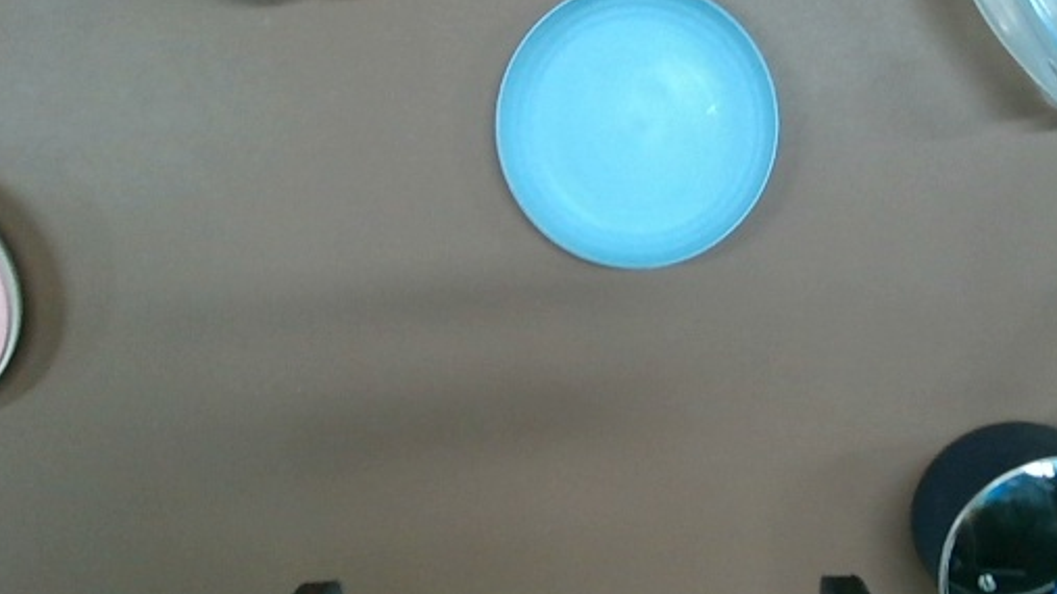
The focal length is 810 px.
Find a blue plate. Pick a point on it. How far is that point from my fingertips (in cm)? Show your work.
Where the fingertips would meet: pixel (585, 588), depth ≈ 16.4 cm
Blue plate: pixel (636, 115), depth ≈ 58.3 cm
Ahead = object depth − fingertip depth = 58.3 − 16.4 = 41.9 cm
Right of the fingertips ≈ 1.0 cm
Down from the fingertips ≈ -18.9 cm
Straight-line distance = √(ahead² + right² + down²) = √(41.9² + 1.0² + (-18.9)²) = 46.0 cm
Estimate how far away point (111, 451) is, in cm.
64.3
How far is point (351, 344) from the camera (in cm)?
62.3
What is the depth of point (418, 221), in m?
0.605
